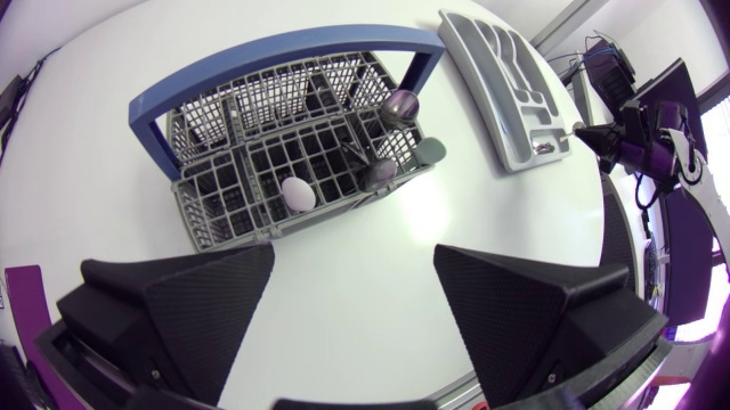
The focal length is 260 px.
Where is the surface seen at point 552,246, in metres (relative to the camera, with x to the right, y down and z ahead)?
(0.398, 0.122, 0.397)

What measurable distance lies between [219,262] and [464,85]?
0.505 metres

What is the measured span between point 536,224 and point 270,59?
1.639 feet

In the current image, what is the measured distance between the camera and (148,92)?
96 millimetres

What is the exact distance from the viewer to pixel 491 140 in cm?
42.0

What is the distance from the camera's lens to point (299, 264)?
0.951 feet

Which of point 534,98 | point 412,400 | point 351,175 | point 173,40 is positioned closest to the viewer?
point 351,175

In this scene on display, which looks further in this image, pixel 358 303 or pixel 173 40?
pixel 173 40

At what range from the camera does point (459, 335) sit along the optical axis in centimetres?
30.8

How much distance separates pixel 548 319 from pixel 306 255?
28.1 cm

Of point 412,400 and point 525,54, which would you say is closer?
point 412,400

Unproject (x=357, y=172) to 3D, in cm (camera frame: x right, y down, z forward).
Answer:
(0.3, -1.1, 21.0)

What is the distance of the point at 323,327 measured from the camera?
275 millimetres

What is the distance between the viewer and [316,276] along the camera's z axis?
0.955 feet

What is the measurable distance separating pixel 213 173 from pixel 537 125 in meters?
0.550

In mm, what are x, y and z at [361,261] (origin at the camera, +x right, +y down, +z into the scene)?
(8, 93, 308)

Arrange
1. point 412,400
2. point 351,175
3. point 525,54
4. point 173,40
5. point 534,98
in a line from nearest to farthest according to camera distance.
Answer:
point 351,175 < point 412,400 < point 173,40 < point 534,98 < point 525,54

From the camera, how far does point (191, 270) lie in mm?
54

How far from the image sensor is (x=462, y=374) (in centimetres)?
29.1

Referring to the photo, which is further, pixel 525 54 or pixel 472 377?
pixel 525 54

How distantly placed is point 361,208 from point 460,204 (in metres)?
0.155

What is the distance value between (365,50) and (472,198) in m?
0.312

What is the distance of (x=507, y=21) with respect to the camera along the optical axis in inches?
30.63
